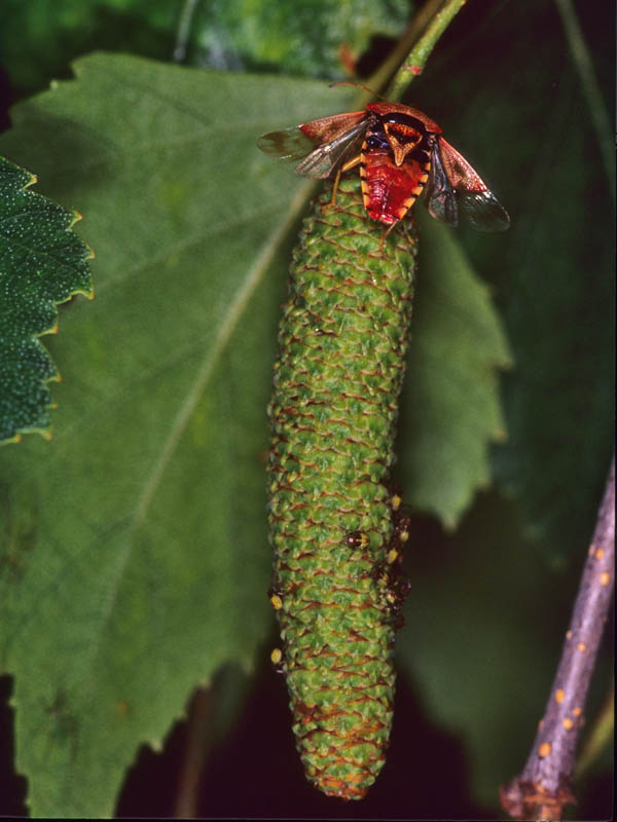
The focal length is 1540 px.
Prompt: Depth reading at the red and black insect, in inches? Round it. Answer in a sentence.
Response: That's 3 in.

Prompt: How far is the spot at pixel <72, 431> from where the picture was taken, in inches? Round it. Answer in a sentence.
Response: The camera is 4 in from the spot at pixel <72, 431>.

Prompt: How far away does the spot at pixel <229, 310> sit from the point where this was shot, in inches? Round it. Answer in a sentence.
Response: The camera is 4 in from the spot at pixel <229, 310>.

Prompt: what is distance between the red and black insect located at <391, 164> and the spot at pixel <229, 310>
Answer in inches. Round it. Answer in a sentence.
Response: The distance is about 1 in.

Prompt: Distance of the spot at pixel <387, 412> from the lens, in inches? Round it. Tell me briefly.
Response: 3 in.

